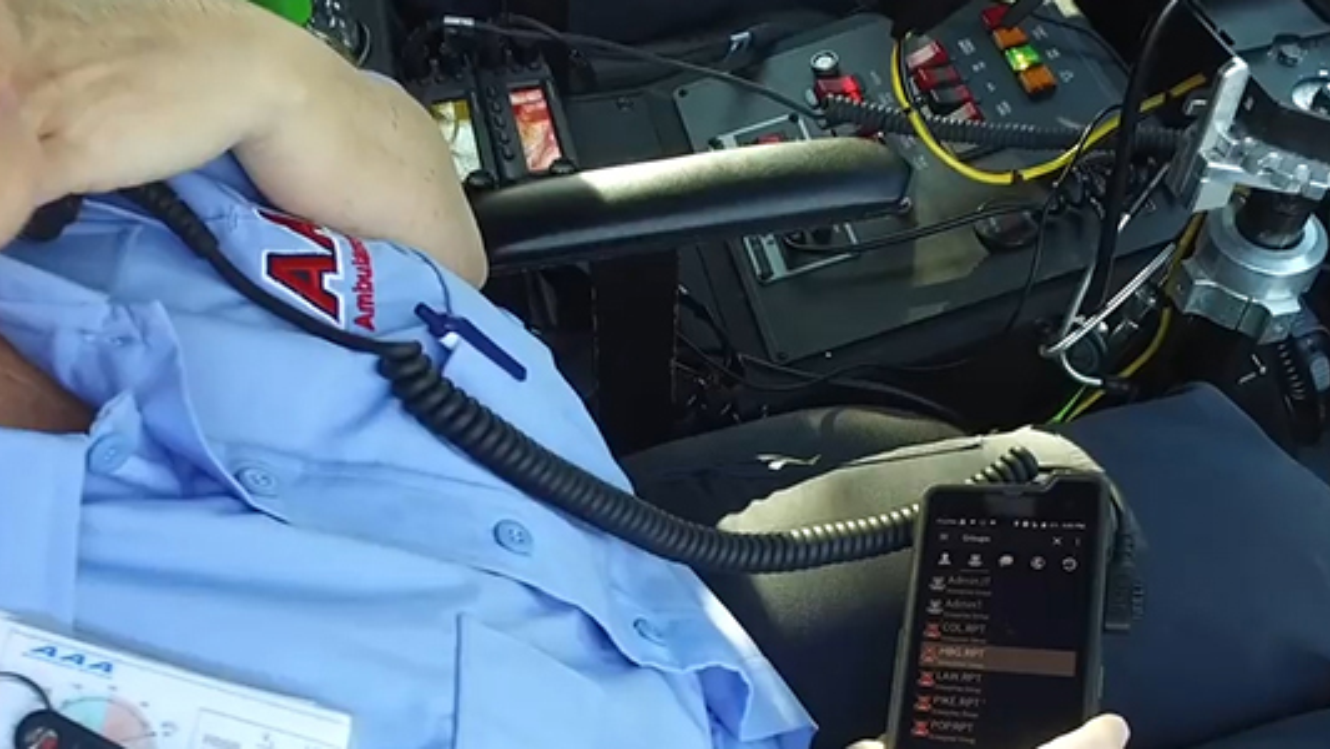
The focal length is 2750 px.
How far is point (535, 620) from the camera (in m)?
1.22
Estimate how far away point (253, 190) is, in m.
1.33
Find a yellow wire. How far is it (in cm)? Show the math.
Location: (1026, 171)
Edge pixels: (909, 126), (1206, 81)
Span in the image = √((1206 − 909)² + (126 − 81)²) = 300 px
Actual span ≈ 18.2 cm
Depth = focal length × actual span / span in the image = 2750 × 18.2 / 300 = 166.8 cm
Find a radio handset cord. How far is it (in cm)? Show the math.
Location: (555, 468)
Edge pixels: (128, 198), (1124, 543)
Span in the image = √((1124 − 128)² + (543 − 198)²) = 1054 px
Actual span ≈ 49.4 cm
Depth = focal length × actual span / span in the image = 2750 × 49.4 / 1054 = 128.9 cm
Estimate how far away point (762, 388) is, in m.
1.71
